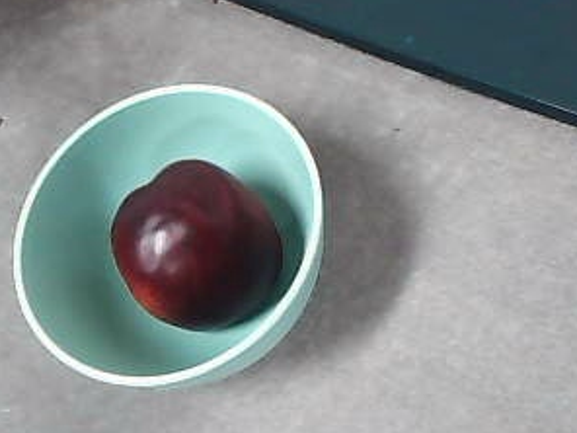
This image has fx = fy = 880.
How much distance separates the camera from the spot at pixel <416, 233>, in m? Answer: 0.352 m.
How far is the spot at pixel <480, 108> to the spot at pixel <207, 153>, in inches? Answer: 4.4 in.
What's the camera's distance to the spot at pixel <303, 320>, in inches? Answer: 13.7 in.
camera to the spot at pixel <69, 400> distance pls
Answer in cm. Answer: 36.0 cm.
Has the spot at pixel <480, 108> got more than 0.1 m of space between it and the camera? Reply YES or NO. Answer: YES.
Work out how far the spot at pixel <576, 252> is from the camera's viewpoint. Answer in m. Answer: 0.331 m.
